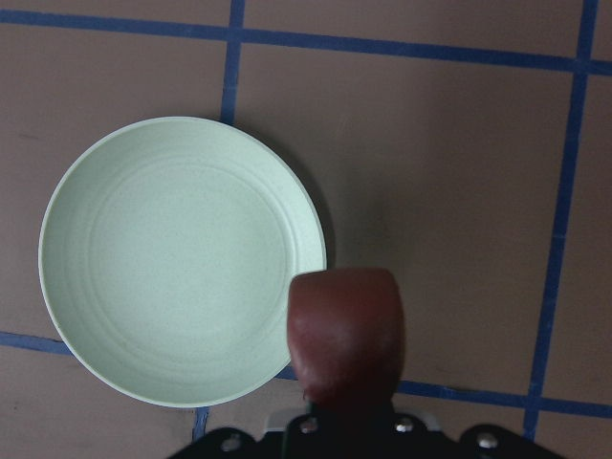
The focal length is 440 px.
**how far is the point at [447, 183] from the dark brown bun at [346, 335] in real life
In metres, please.**
Around 0.208 meters.

**how far is the point at [109, 90] from the point at [278, 370] in real life
In metres, please.**
Around 0.233 meters.

**how far is the point at [150, 408] from the point at [285, 139] in real life
In metres, please.**
Around 0.227 meters.

**how far is the point at [479, 375] from the point at [72, 234] in real life
In metres, please.**
Around 0.311 meters.

**Depth-wise, the point at [479, 375] or the dark brown bun at [346, 335]: which comes first?**
The dark brown bun at [346, 335].

**What distance is the point at [150, 408] from the camera at? In metres, please.**
Around 0.337 meters.

**Say the depth of the point at [109, 90]. In metres, please.**
Around 0.320 meters.

**So how far away from us is the point at [285, 139] in this picture? In metres, please.**
Around 0.316 meters.

